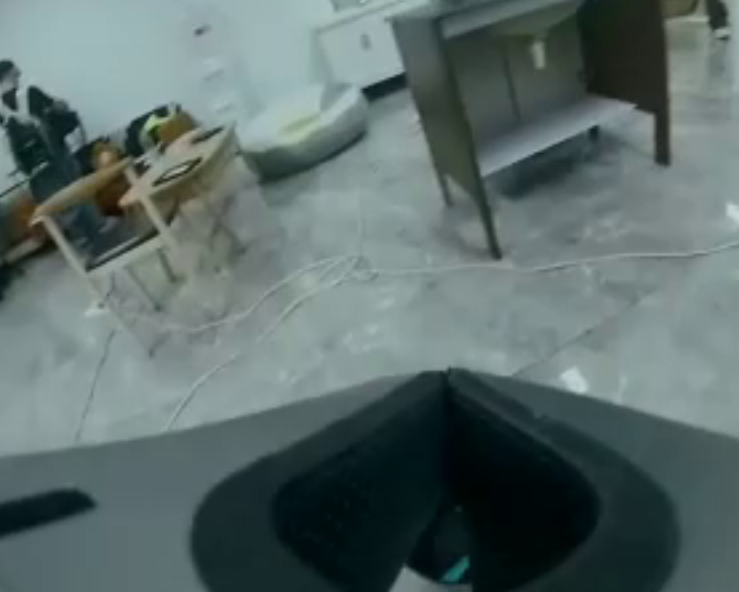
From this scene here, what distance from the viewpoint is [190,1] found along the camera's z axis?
2.706 meters

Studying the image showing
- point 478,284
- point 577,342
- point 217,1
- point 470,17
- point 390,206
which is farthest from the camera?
point 217,1

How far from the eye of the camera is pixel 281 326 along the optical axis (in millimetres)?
1385

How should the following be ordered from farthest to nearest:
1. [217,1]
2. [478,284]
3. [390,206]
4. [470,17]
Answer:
[217,1], [390,206], [478,284], [470,17]

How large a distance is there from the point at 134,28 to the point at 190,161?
218.8 centimetres

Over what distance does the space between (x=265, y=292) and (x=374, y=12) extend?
253.3 cm

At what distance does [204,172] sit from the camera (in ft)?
5.526

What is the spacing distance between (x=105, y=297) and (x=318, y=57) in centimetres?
279.8

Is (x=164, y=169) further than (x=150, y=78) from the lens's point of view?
No

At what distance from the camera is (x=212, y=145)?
187.4cm

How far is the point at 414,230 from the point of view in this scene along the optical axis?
1490mm

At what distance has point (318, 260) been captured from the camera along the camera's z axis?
1.609 metres

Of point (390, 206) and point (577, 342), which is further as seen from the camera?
point (390, 206)

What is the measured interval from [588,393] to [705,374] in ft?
0.823

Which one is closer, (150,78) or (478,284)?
(478,284)

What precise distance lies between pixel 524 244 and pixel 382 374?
583mm

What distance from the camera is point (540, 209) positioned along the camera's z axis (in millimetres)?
1279

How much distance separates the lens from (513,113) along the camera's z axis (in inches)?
52.69

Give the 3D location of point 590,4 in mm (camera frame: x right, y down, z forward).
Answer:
(782, -1021, 1035)

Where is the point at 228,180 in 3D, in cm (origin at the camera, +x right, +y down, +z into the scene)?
(-106.1, -80.9, 286.4)

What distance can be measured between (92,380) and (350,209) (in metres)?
1.309

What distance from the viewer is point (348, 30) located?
2786 mm

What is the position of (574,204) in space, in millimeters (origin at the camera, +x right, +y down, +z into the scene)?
(692, -288, 1218)
